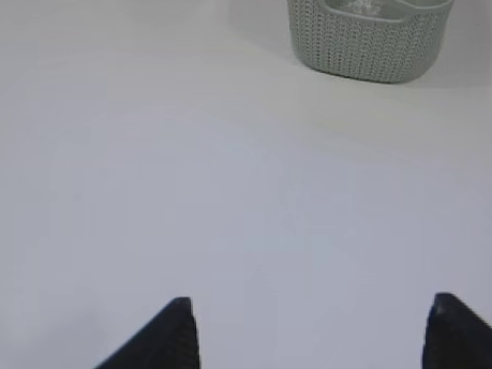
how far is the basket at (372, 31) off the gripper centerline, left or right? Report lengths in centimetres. 6.0 cm to the right, roughly.
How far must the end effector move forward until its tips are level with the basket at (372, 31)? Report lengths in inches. 14.5 in ahead.
